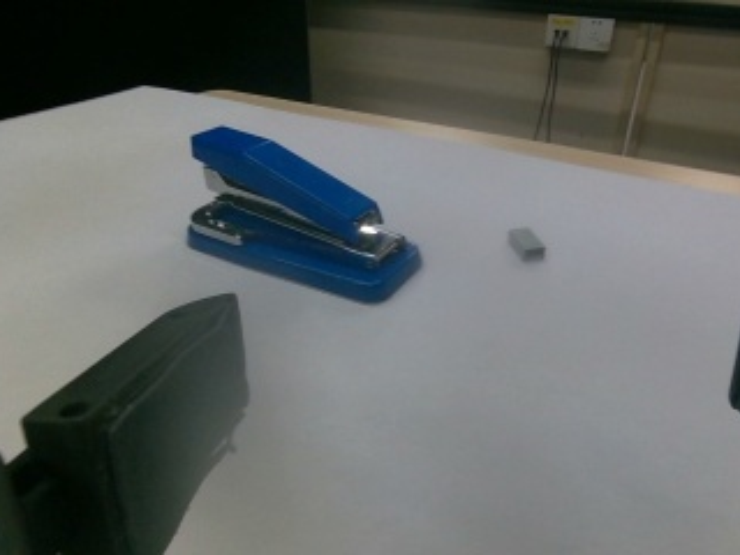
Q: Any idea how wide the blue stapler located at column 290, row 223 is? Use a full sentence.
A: To grasp the blue stapler located at column 290, row 223, the gripper must open about 0.060 metres.
